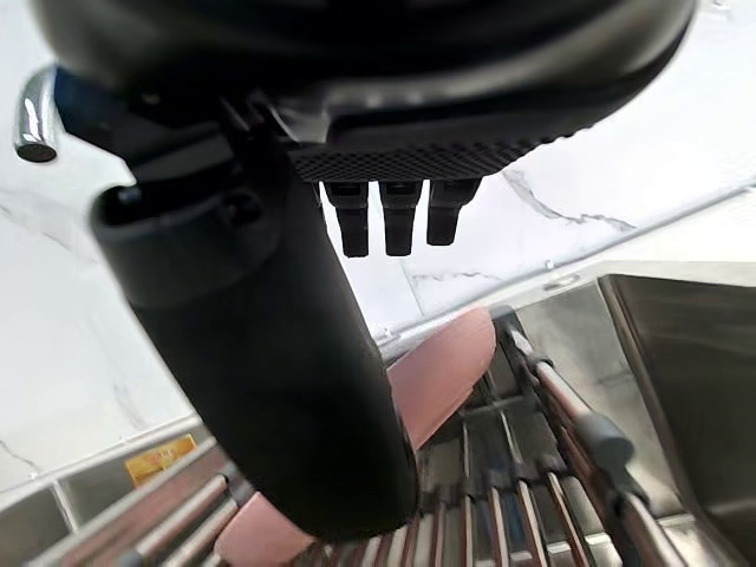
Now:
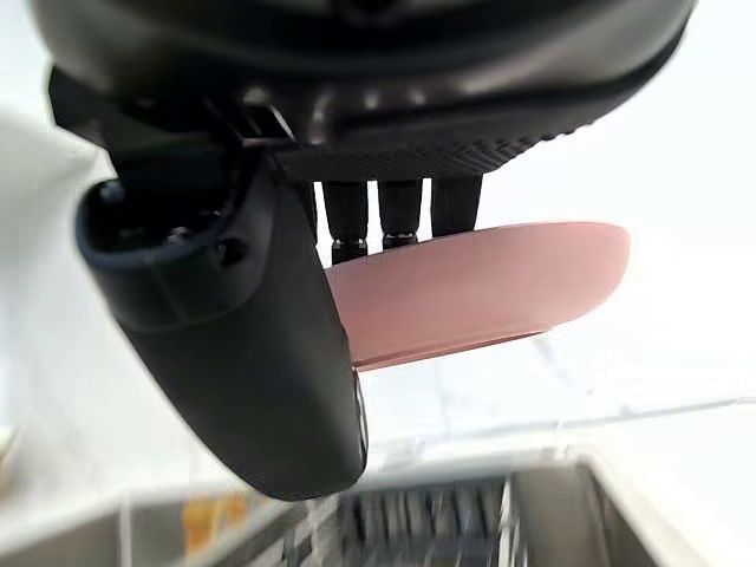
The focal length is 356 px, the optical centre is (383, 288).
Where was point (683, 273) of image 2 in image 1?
hidden
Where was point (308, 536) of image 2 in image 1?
hidden
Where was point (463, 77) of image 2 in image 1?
on the gripper
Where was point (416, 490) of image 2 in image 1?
hidden
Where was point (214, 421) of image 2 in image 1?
on the gripper
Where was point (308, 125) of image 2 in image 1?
on the gripper
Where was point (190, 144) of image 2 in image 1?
on the gripper
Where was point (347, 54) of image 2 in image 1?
on the gripper
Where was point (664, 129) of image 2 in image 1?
out of view
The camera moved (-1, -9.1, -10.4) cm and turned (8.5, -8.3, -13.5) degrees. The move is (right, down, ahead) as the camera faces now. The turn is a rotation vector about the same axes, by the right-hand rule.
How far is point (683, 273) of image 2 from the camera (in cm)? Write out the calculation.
In image 1: hidden, so can't triangulate
Estimated depth ≈ 45.7 cm
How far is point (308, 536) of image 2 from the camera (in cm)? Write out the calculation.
In image 1: hidden, so can't triangulate
Estimated depth ≈ 36.6 cm
